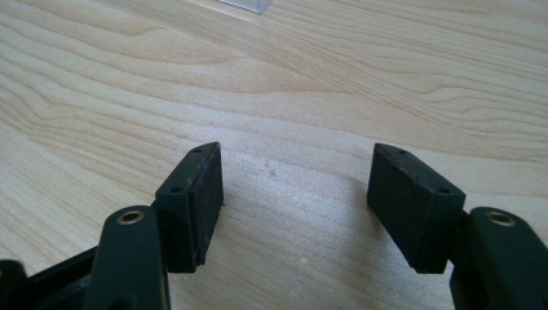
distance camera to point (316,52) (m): 0.148
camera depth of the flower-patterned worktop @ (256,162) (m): No flower-patterned worktop visible.
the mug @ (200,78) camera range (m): No mug in this image.
